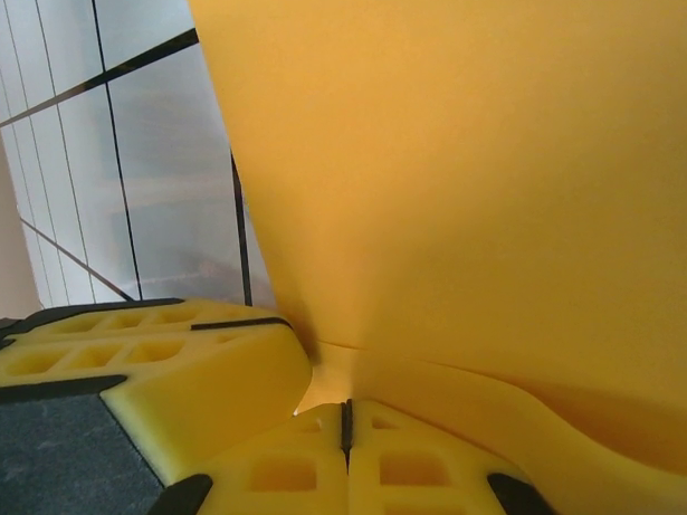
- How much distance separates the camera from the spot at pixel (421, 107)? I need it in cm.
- about 6.7 cm
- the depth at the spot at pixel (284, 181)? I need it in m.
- about 0.096 m
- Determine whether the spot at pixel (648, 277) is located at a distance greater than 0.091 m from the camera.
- no
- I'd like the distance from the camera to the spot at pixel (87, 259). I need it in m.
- about 0.270 m
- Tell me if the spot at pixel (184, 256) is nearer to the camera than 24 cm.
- yes
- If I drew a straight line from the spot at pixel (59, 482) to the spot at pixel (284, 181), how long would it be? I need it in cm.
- about 6.9 cm
